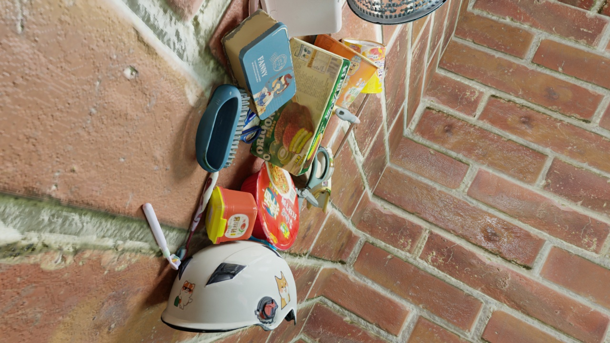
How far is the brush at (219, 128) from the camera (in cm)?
66.4
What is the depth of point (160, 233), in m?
0.685
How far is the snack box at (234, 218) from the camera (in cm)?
80.4
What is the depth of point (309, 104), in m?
0.815
